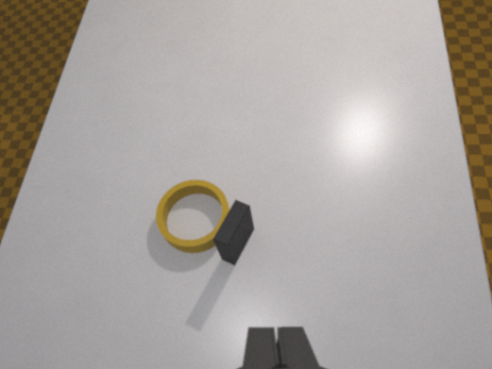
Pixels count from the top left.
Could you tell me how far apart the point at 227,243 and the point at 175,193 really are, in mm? 129 millimetres
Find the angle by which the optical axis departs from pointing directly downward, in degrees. 30 degrees
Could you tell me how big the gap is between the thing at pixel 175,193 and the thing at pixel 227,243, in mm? 11 millimetres
